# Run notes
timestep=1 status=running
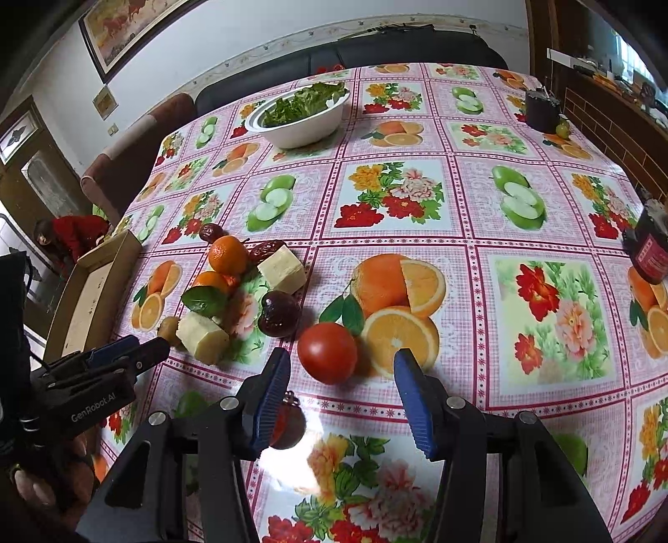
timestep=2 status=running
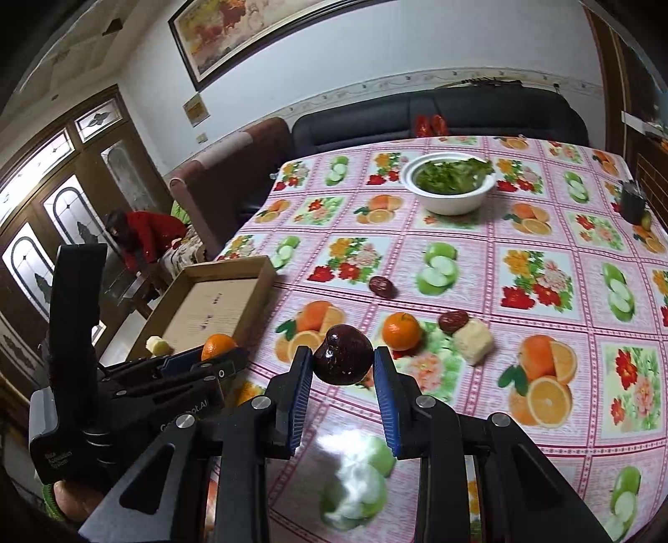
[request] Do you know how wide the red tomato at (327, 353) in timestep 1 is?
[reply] It measures about 1.4 inches.
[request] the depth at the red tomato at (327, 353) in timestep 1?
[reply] I'd estimate 5.2 inches.
